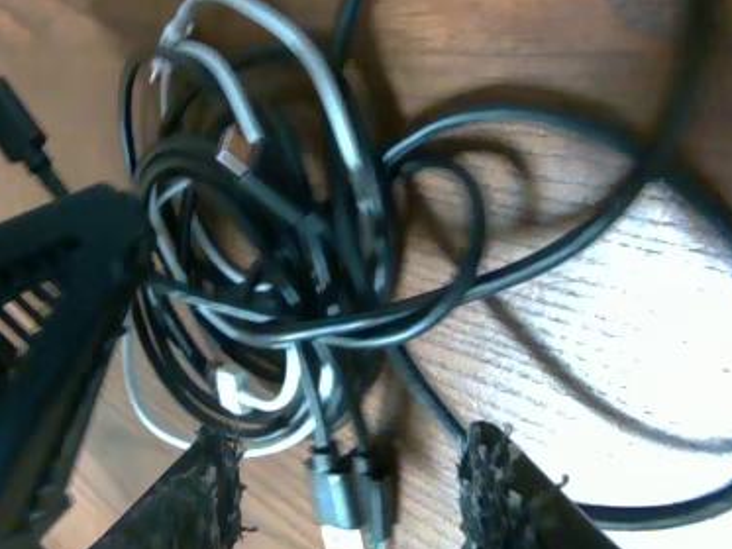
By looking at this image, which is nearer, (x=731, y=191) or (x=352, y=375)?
(x=731, y=191)

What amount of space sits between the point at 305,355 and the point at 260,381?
48mm

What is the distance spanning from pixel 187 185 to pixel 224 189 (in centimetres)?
2.9

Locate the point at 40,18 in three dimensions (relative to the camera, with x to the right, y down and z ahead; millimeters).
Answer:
(-136, -107, 255)

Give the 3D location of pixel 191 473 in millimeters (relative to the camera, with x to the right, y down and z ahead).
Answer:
(-23, 26, 83)

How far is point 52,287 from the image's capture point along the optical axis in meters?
0.144

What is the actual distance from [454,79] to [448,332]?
2.51 inches

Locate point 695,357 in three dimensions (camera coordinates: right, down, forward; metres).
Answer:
(0.065, 0.016, 0.128)

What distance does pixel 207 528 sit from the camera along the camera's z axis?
0.260ft

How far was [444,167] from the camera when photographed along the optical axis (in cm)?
15.0

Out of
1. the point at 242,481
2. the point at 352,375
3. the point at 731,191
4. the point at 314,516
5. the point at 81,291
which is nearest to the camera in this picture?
the point at 731,191

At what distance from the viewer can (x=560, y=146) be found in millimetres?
133

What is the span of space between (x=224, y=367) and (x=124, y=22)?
0.421ft

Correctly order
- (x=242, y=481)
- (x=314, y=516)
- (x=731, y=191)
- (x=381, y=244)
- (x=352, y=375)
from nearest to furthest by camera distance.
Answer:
(x=731, y=191) < (x=381, y=244) < (x=352, y=375) < (x=314, y=516) < (x=242, y=481)

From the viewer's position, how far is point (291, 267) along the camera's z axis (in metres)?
0.174

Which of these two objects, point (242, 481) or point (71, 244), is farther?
point (242, 481)

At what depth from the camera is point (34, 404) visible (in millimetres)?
129

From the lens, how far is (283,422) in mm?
211

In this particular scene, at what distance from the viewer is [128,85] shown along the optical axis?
22.4 cm

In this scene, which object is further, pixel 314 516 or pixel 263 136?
pixel 314 516

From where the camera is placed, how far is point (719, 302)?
12.3 cm

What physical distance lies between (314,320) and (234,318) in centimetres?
3.3
